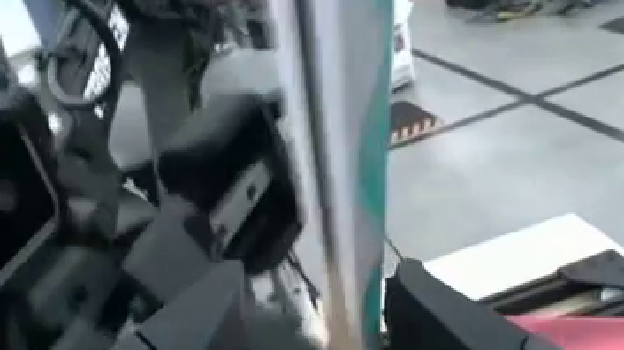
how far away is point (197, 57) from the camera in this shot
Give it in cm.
43.7
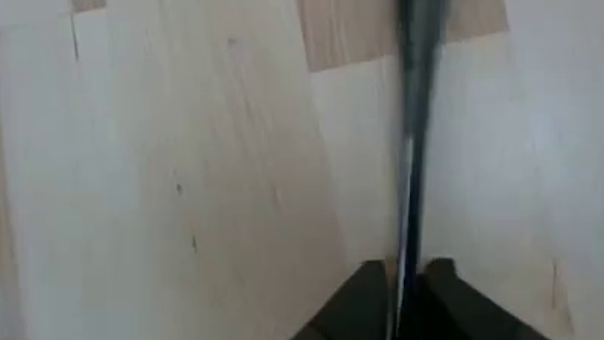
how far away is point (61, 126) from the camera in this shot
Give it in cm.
10.8
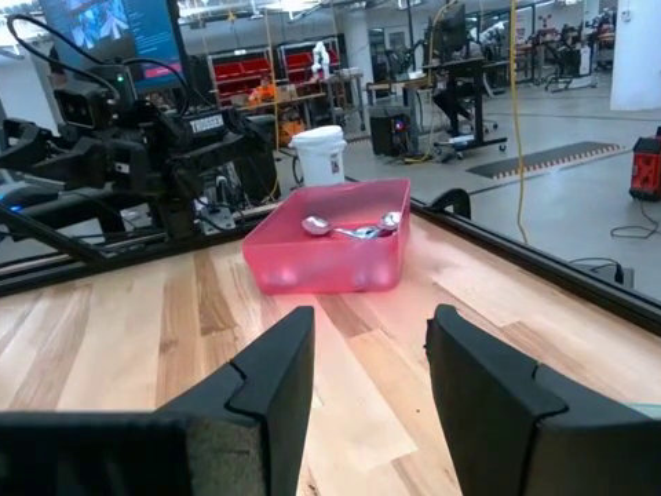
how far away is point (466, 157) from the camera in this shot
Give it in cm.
407.5
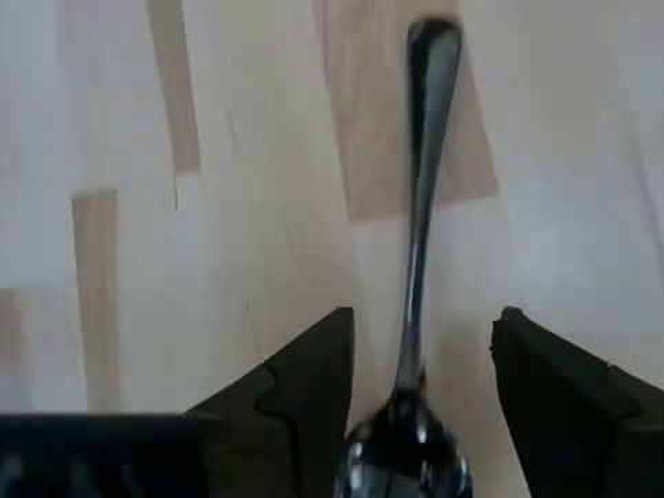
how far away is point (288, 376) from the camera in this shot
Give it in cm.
7.1
